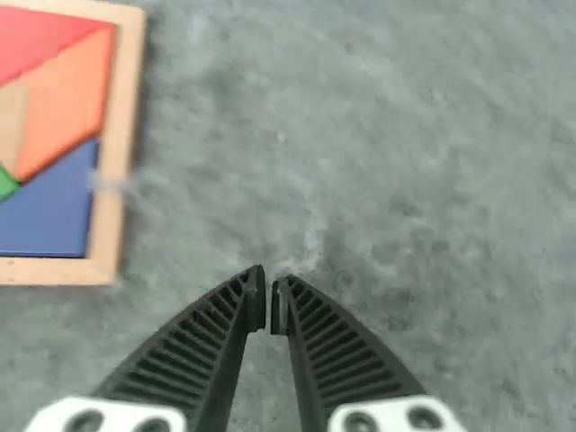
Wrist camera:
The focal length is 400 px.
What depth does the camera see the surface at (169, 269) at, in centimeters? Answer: Roughly 16.4 centimeters from the viewpoint.
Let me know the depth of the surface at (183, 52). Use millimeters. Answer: Its depth is about 188 millimeters.
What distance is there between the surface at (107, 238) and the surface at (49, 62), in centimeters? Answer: About 7.6 centimeters apart.
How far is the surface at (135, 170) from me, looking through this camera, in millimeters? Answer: About 171 millimeters.
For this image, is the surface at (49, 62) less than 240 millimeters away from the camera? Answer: Yes
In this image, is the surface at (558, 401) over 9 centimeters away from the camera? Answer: Yes
